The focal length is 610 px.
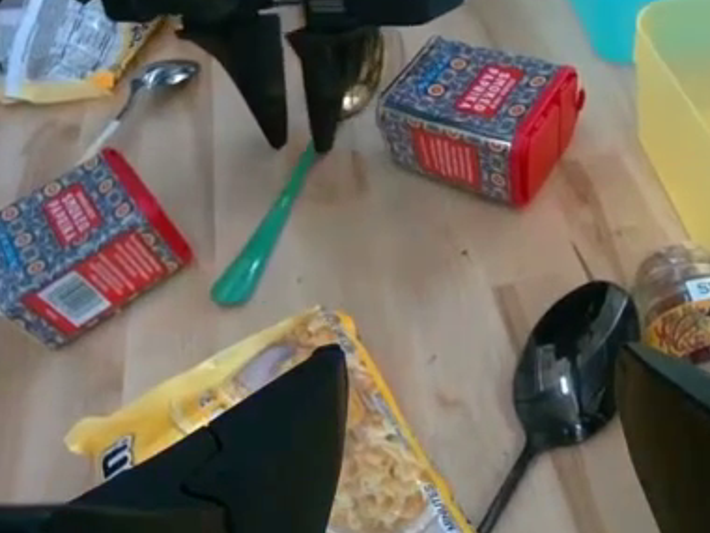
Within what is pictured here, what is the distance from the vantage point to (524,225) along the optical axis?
294 millimetres

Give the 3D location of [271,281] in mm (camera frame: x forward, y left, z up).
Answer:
(312, 40, -8)

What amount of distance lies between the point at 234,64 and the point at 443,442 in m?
0.22

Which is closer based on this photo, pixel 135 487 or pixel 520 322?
pixel 135 487

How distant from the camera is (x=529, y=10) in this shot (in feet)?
1.29

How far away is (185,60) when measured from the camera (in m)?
0.44

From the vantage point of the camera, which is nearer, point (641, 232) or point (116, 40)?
point (641, 232)

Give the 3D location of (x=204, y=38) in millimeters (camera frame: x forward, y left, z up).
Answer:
(322, 75, 116)

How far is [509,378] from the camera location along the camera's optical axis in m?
0.25

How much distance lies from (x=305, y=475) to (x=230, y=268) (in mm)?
247

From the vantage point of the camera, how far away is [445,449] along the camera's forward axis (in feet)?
0.79

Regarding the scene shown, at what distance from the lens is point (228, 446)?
0.235 feet

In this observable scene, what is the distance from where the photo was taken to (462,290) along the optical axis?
28.1cm

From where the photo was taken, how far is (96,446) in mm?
241

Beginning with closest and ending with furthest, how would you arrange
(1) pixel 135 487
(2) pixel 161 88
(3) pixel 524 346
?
(1) pixel 135 487 < (3) pixel 524 346 < (2) pixel 161 88

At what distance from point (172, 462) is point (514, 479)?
185 millimetres

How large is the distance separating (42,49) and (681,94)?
1.327 feet

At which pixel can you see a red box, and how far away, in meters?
(479, 101), 0.288 meters
